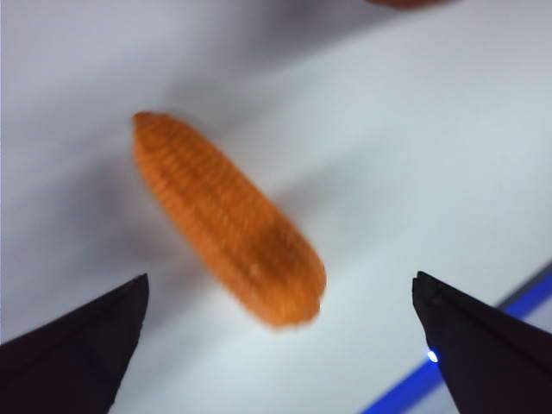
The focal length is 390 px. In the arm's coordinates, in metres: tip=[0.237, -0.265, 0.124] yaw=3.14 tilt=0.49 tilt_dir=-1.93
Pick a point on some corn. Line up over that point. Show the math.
Corn: at (229, 220)
Spot straight below the gripper: (263, 276)
Offset right in the picture ~ -0.015 m
Offset up in the picture ~ 0.026 m
Picture right, in the arm's axes = (cos(yaw), sin(yaw)) = (cos(3.14), sin(3.14)) = (-1.000, 0.002)
Picture up, in the arm's axes = (-sin(yaw), cos(yaw)) = (-0.002, -1.000)
Move = offset right * picture right + offset up * picture up = -0.015 * (-1.000, 0.002) + 0.026 * (-0.002, -1.000) = (0.015, -0.026) m
New position = tip + move = (0.237, -0.265) + (0.015, -0.026) = (0.252, -0.291) m
Distance to move = sqrt(0.015**2 + (-0.026)**2) = 0.030 m
Lined up already (within 0.02 m)? 0.030 >= 0.02, so no
